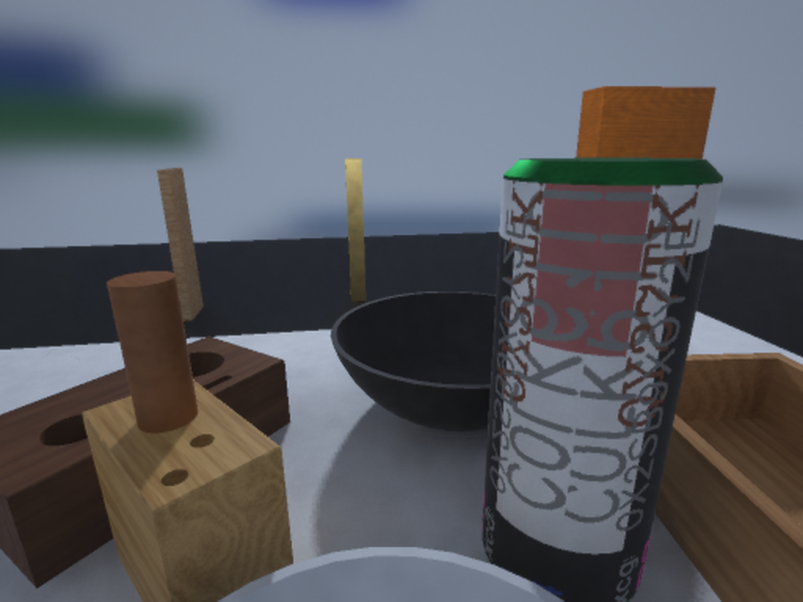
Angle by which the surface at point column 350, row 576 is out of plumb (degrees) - 16 degrees
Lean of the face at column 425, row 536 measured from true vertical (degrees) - 90 degrees
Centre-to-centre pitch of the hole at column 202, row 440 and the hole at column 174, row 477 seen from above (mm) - 15mm
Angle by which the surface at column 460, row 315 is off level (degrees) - 62 degrees
